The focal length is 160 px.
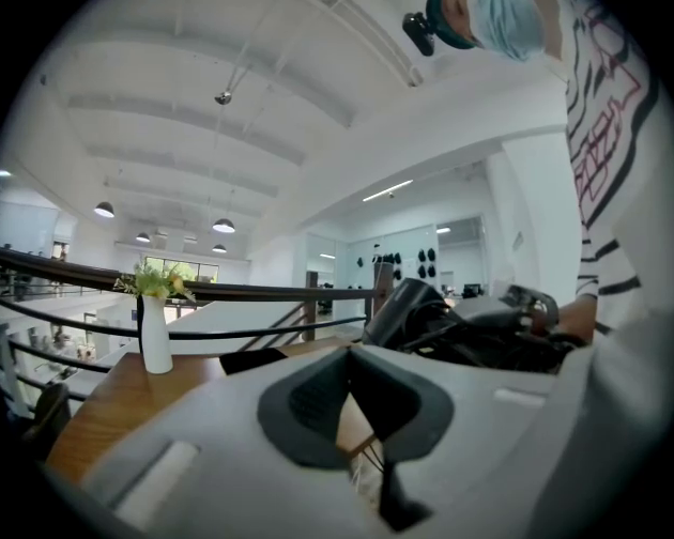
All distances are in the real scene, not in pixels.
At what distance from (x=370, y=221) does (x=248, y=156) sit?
11.143 ft

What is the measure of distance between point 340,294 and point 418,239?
9.799 feet

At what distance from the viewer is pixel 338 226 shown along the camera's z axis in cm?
483.1

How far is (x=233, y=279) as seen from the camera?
18.155ft

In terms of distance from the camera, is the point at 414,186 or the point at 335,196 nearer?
the point at 335,196

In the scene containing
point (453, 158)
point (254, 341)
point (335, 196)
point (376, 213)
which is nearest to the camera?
point (453, 158)

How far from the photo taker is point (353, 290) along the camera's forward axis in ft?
4.20

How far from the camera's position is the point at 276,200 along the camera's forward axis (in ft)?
13.79

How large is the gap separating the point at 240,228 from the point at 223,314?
4.82 metres

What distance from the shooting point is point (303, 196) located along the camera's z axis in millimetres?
3036

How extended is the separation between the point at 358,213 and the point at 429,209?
208.5 cm

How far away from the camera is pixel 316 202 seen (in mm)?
2665

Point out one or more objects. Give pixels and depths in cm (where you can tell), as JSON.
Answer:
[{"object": "bag", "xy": [250, 362], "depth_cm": 54.9}, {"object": "dryer", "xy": [416, 311]}]

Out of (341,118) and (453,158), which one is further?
(341,118)

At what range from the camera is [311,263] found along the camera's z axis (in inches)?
174.26

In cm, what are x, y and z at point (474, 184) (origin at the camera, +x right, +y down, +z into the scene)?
(276.7, -173.1, 240.5)

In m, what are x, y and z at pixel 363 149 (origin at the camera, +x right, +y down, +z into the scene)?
(0.349, -1.677, 1.913)

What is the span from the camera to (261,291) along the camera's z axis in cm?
80.4
